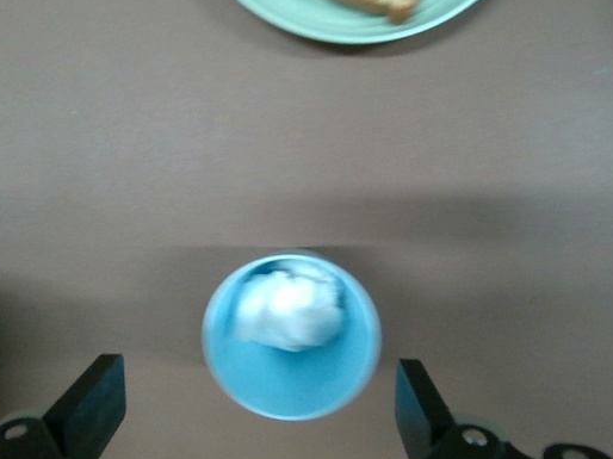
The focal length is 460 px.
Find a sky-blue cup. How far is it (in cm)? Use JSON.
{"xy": [327, 377], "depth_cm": 23.2}
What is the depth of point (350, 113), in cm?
27.6
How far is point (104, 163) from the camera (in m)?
0.283
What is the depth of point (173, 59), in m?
0.278
